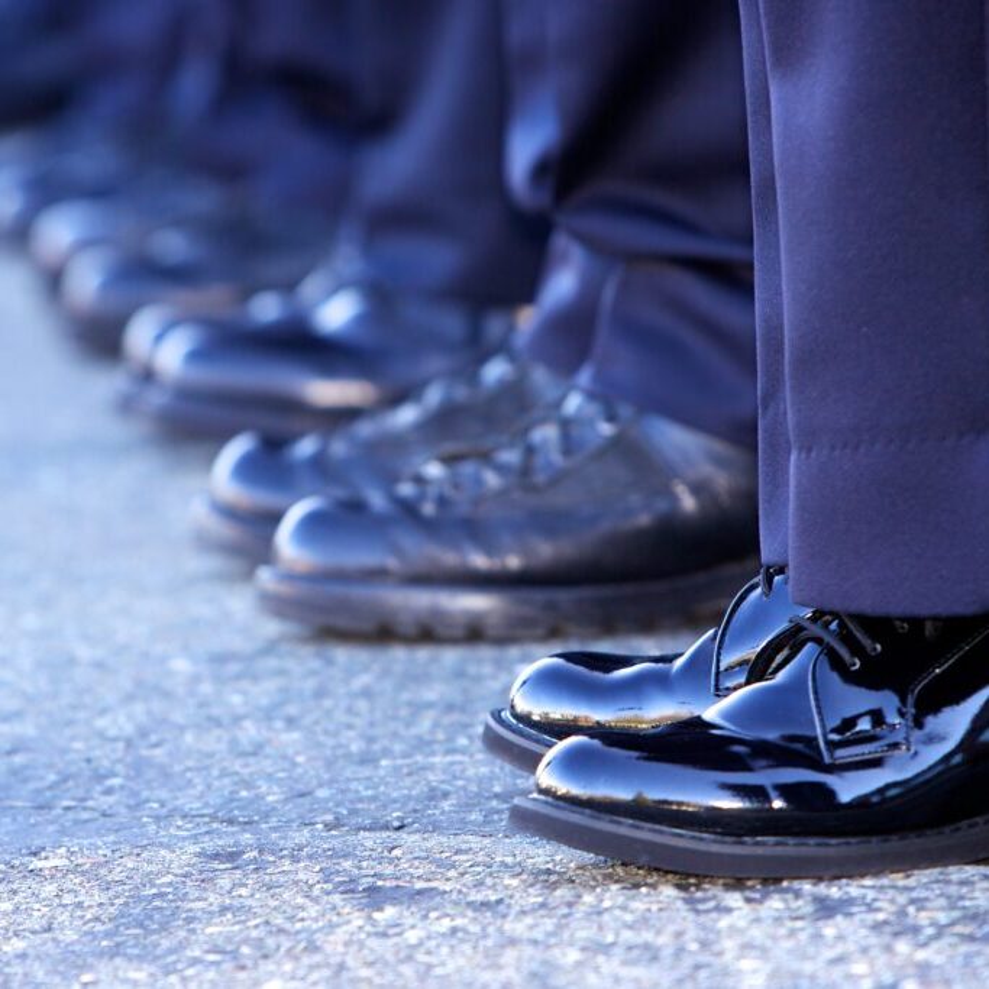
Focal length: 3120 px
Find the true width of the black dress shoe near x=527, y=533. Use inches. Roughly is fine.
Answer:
around 4 in
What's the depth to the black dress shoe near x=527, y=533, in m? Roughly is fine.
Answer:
around 1.66 m
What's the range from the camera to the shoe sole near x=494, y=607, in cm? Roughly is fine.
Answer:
around 165 cm
